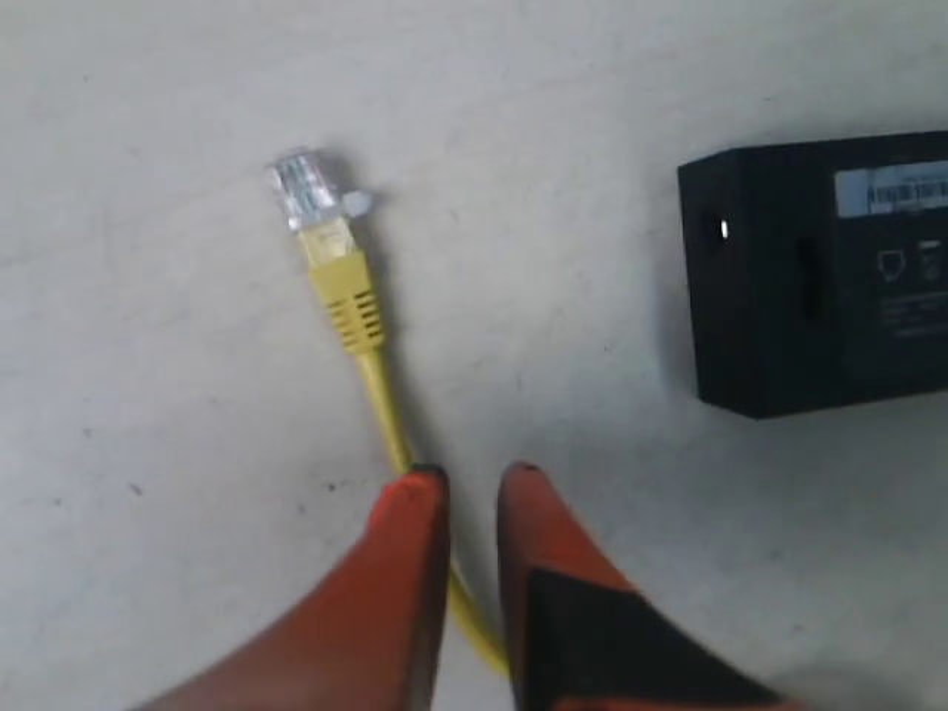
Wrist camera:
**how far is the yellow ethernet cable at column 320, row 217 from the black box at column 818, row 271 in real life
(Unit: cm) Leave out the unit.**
9.6

